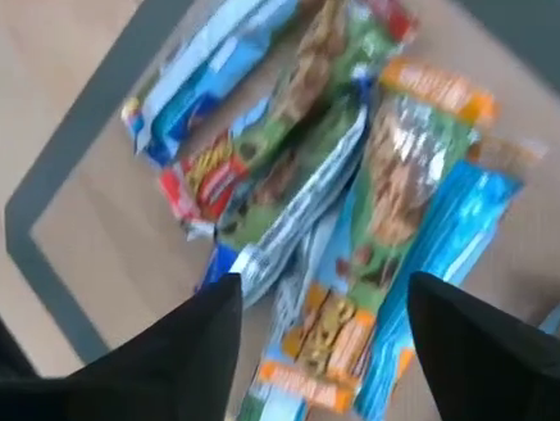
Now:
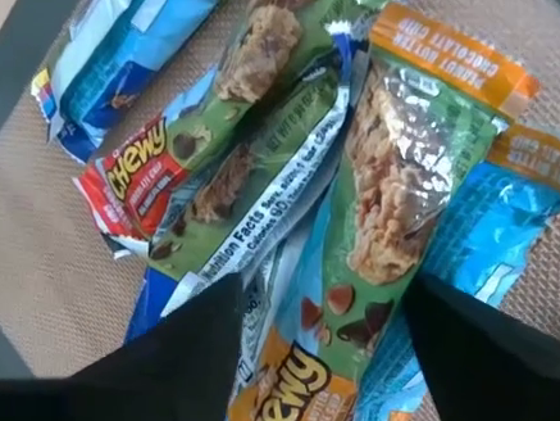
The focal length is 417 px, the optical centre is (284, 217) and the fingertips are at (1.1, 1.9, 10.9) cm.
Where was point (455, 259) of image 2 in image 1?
[446, 229]
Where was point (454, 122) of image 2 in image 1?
[440, 134]
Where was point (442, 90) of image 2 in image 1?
[432, 113]
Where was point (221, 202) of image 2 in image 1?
[275, 190]
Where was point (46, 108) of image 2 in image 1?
[134, 127]
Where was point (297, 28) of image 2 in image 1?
[329, 70]
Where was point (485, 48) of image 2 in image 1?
[461, 84]
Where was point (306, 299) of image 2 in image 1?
[338, 258]
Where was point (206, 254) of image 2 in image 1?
[263, 229]
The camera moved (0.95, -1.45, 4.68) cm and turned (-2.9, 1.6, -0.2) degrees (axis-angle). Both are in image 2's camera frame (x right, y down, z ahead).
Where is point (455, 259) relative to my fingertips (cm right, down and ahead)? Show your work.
Match in image 1: (446, 229)
Lens distortion: small
Without the rotation = (446, 229) rotated by (2.9, -1.6, 0.2) degrees = (433, 208)
Disparity in y = 208 − 259 = -51 px
Pixels from centre = 208 − 217 = -9 px
Depth = (focal length × move down − pixels from centre × move ahead) ÷ disparity = (417 × (-1.45) − (-9) × 4.68) ÷ (-51) = (-604.65 − (-42.12)) ÷ (-51) = -562.53 ÷ (-51) = 11.0 cm
Right of the camera = (x − centre x) × depth ÷ focal length = (455 − 284) × 11.0 ÷ 417 = 4.5 cm
Down from the camera = (y − centre y) × depth ÷ focal length = (259 − 217) × 11.0 ÷ 417 = 1.1 cm
Offset = (right, down, depth) − fingertips = (4.5, 1.1, 11.0) − (1.1, 1.9, 10.9) = (3.4, -0.8, 0.1) cm
Between the fingers? maybe
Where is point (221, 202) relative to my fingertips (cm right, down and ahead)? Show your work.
Match in image 1: (275, 190)
Lens distortion: small
Without the rotation = (275, 190) rotated by (2.9, -1.6, 0.2) degrees = (263, 169)
Disparity in x = 263 − 221 = 42 px
Pixels from centre = 263 − 284 = -21 px
Depth = (focal length × move right − pixels from centre × move ahead) ÷ disparity = (417 × 0.95 − (-21) × 4.68) ÷ 42 = (396.15 − (-98.28)) ÷ 42 = 494.43 ÷ 42 = 11.8 cm
Right of the camera = (x − centre x) × depth ÷ focal length = (221 − 284) × 11.8 ÷ 417 = -1.8 cm
Down from the camera = (y − centre y) × depth ÷ focal length = (202 − 217) × 11.8 ÷ 417 = -0.4 cm
Offset = (right, down, depth) − fingertips = (-1.8, -0.4, 11.8) − (1.1, 1.9, 10.9) = (-2.9, -2.3, 0.9) cm
Between the fingers? no
